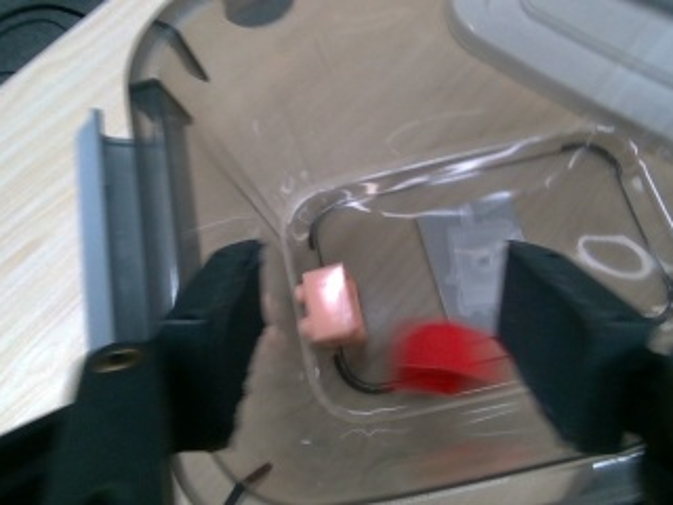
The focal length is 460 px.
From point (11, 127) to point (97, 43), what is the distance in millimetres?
79

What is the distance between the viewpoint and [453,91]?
0.884 feet

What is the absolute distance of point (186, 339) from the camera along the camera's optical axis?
0.073 meters

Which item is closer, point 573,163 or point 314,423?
point 314,423

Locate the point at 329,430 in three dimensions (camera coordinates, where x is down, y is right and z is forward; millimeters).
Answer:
(86, -4, 221)

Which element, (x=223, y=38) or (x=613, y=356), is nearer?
(x=613, y=356)

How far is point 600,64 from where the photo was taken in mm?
255

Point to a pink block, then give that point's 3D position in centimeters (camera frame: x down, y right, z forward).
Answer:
[331,306], at (2.4, -0.2, 20.4)

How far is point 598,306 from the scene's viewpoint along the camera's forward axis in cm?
7.5

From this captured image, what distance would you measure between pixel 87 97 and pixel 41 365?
16.9cm

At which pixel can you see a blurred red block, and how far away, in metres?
(438, 354), 0.217 metres

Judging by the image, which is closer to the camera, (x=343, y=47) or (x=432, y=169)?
(x=432, y=169)

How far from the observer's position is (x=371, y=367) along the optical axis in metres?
0.226

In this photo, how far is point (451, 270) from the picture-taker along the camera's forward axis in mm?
235

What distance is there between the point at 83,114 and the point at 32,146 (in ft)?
0.121

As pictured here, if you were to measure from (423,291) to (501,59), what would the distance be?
0.484ft

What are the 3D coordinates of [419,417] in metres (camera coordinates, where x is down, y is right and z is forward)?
(0.079, 0.040, 0.219)

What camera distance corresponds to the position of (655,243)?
0.231 meters

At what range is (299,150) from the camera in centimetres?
26.7
